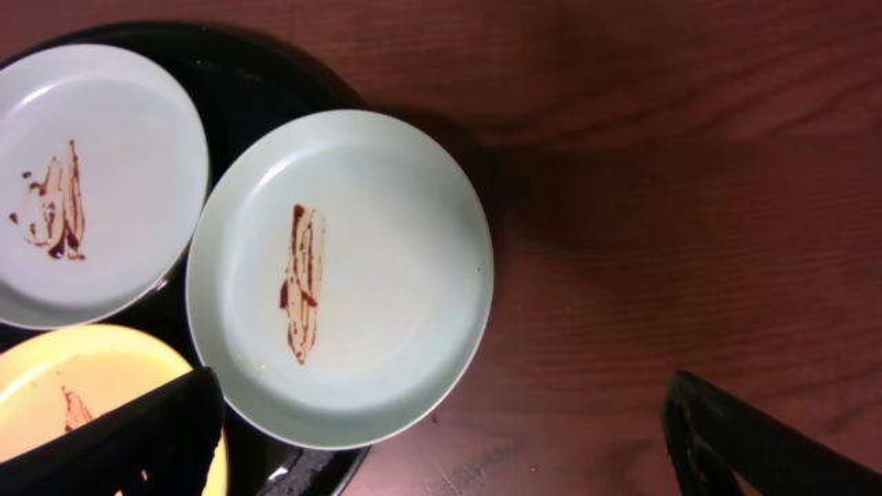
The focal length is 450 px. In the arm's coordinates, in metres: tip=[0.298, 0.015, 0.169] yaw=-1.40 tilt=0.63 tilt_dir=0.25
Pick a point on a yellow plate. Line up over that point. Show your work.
Yellow plate: at (108, 363)
Spot straight below the gripper: (453, 366)
Gap right in the image ≈ -0.216 m
Gap up in the image ≈ -0.002 m
Image right, in the arm's axes = (cos(yaw), sin(yaw)) = (cos(-1.40), sin(-1.40)) = (0.170, -0.985)
Image up, in the arm's axes = (-sin(yaw), cos(yaw)) = (0.985, 0.170)
Move = gap right × image right + gap up × image up = -0.216 × (0.170, -0.985) + (-0.002) × (0.985, 0.170) = (-0.039, 0.212) m
Goal = tip + move = (0.298, 0.015) + (-0.039, 0.212) = (0.259, 0.227) m
Distance to move = √((-0.039)² + 0.212²) = 0.216 m
Already lined up (within 0.02 m)? 0.216 ≥ 0.02, so no
